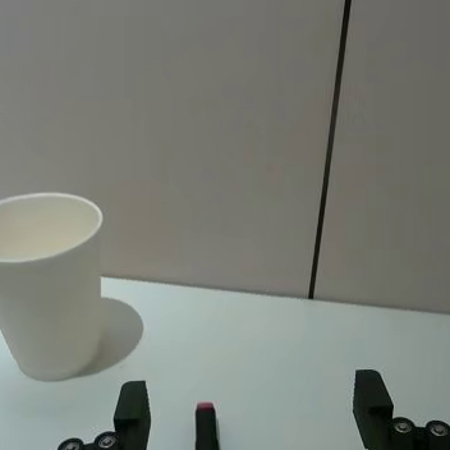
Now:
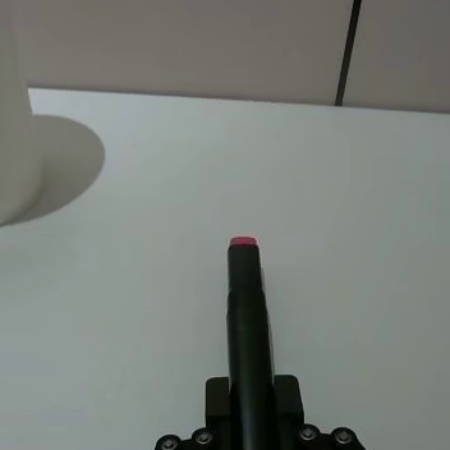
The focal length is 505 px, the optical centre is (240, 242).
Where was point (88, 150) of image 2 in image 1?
[132, 325]
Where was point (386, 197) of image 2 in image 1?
[333, 370]
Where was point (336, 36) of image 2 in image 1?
[303, 256]
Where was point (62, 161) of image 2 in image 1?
[114, 333]
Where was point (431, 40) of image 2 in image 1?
[367, 261]
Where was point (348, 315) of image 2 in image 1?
out of view
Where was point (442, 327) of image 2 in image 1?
out of view
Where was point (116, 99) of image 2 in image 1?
[154, 288]
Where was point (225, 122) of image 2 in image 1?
[227, 308]
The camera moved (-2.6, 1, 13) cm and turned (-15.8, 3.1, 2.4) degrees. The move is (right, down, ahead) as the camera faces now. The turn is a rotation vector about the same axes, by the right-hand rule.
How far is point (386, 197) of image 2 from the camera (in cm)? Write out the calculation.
Match in image 1: (333, 370)
Lens distortion: small
With the camera's turn undone = (333, 370) rotated by (15.8, -3.1, -2.4) degrees = (305, 224)
Shift in x = 305 - 386 = -81 px
Pixels from centre = 305 - 240 = 65 px
Depth = (focal length * move right - pixels from centre * move ahead) / shift = (505 * (-2.6) - 65 * 13) / (-81) = (-1313 - 845) / (-81) = -2158 / (-81) = 26.6 cm
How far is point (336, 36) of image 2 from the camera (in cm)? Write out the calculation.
Match in image 1: (303, 256)
Lens distortion: small
With the camera's turn undone = (303, 256) rotated by (15.8, -3.1, -2.4) degrees = (274, 112)
Shift in y = 112 - 36 = 76 px
Pixels from centre = 112 - 242 = -130 px
Depth = (focal length * move down - pixels from centre * move ahead) / shift = (505 * 1 - (-130) * 13) / 76 = (505 - (-1690)) / 76 = 2195 / 76 = 28.9 cm
